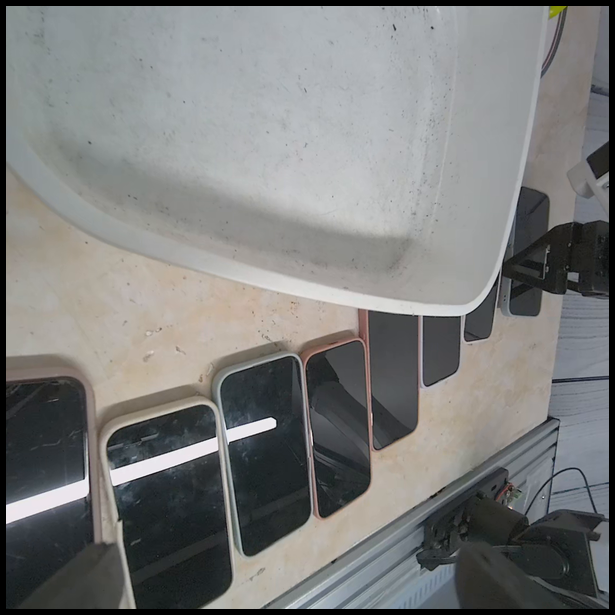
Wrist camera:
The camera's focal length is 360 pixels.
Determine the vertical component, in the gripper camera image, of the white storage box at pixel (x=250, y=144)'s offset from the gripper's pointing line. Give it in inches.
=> up: 4 inches
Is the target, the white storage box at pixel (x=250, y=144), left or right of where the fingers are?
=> left
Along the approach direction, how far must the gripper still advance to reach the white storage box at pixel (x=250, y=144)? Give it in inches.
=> approx. 8 inches
